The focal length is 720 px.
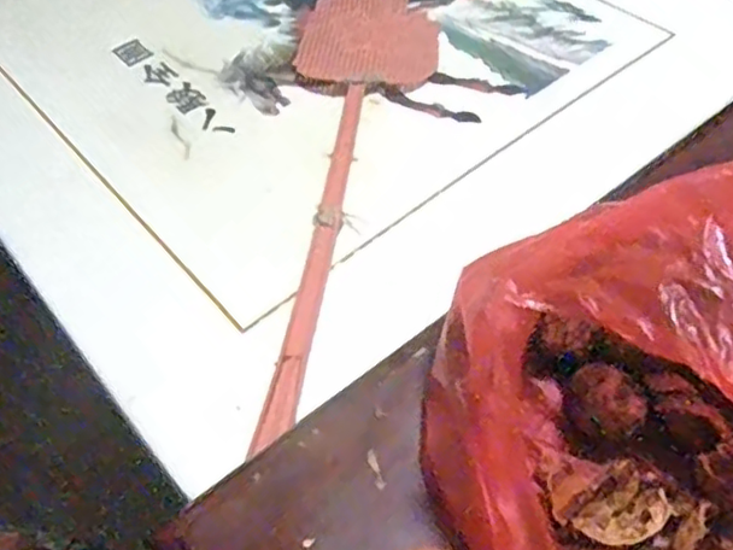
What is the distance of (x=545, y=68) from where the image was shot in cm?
61.3

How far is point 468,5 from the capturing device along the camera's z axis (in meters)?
0.676

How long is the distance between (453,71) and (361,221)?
18.9 centimetres

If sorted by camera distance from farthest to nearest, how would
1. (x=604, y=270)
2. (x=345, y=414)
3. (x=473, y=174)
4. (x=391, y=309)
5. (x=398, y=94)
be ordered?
(x=398, y=94) > (x=473, y=174) > (x=391, y=309) > (x=345, y=414) > (x=604, y=270)

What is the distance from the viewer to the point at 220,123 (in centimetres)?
58.2

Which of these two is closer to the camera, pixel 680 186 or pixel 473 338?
pixel 680 186

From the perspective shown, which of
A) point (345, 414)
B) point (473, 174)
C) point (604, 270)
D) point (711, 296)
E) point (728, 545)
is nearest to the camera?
point (711, 296)

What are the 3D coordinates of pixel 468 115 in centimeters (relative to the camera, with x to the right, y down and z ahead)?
(8.1, -12.8, 57.5)

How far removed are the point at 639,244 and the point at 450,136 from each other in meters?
0.331

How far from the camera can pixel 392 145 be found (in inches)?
21.75

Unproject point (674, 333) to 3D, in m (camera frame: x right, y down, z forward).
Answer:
(0.092, 0.017, 0.219)

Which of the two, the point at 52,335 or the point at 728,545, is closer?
the point at 728,545

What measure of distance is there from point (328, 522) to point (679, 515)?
0.467 feet

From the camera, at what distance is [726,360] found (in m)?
0.210

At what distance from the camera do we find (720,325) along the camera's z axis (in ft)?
0.712

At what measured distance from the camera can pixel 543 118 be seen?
1.875ft

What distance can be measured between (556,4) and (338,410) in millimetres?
496

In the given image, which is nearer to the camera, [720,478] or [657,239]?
[657,239]

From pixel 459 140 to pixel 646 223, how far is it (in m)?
0.323

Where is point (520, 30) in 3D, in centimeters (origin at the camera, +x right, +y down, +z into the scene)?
(13.8, -22.0, 64.9)

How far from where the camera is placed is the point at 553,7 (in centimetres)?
67.2

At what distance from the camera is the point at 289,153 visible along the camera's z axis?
1.809 ft

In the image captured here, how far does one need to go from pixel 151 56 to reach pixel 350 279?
1.040ft
